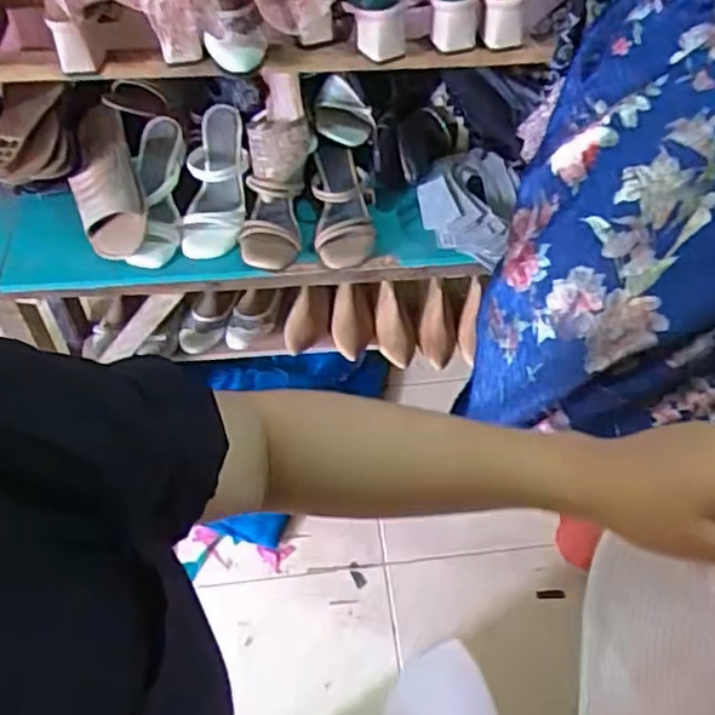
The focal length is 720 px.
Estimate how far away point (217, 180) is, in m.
1.01
